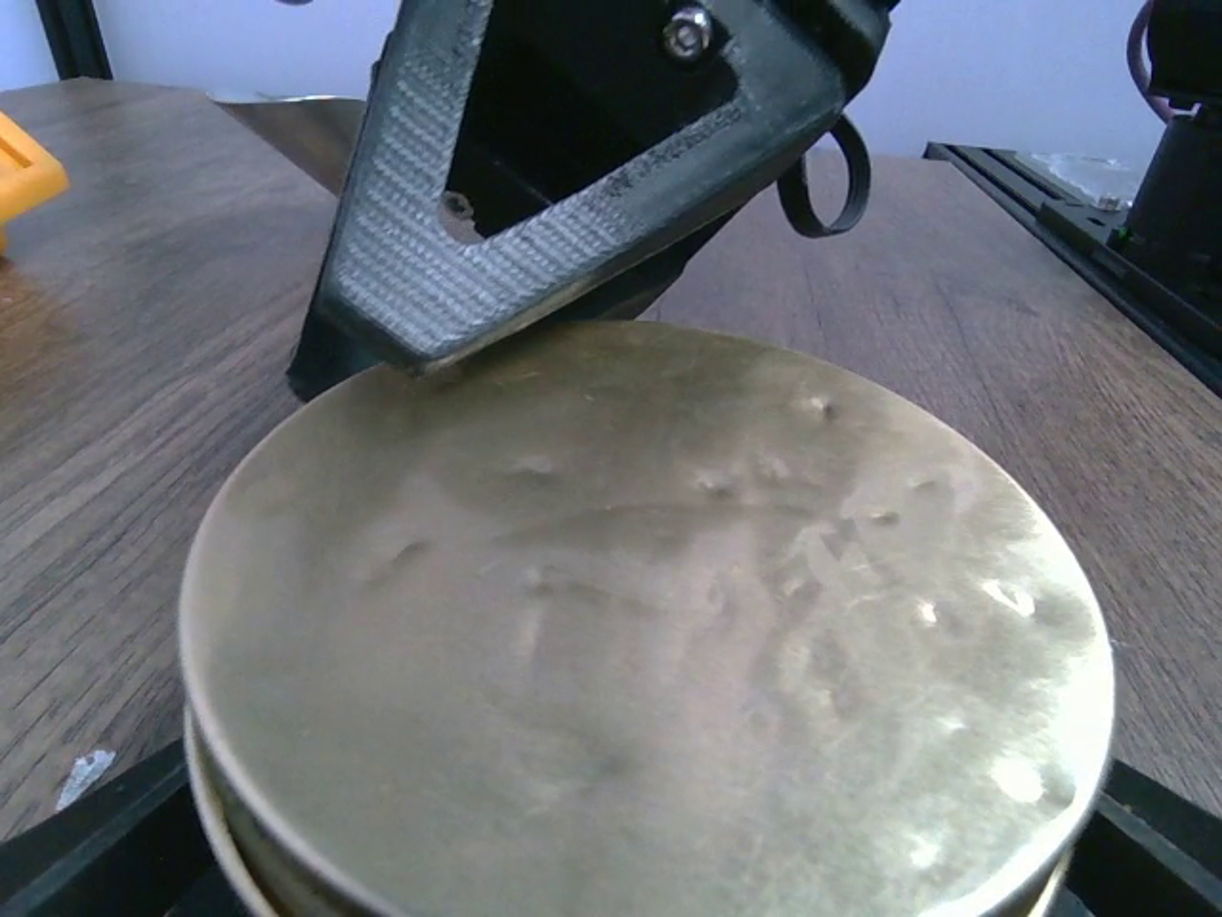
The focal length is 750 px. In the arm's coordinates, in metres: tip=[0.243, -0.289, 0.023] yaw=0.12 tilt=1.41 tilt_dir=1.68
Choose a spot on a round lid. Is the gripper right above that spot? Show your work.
Round lid: at (608, 619)
Spot straight below the gripper: (623, 737)
Offset right in the picture ≈ -0.004 m
Offset up in the picture ≈ -0.011 m (as if seen from straight overhead; perspective puts the point's pixel above the landing spot)
Picture right, in the arm's axes = (cos(yaw), sin(yaw)) = (cos(0.12), sin(0.12)) = (0.993, 0.120)
Picture up, in the arm's axes = (-sin(yaw), cos(yaw)) = (-0.120, 0.993)
Move = offset right * picture right + offset up * picture up = -0.004 * (0.993, 0.120) + (-0.011) * (-0.120, 0.993) = (-0.003, -0.011) m
Goal = tip + move = (0.243, -0.289) + (-0.003, -0.011) = (0.240, -0.300) m
Length of the move = sqrt((-0.003)^2 + (-0.011)^2) = 0.011 m
Lined up (within 0.02 m)? 0.011 < 0.02, so yes
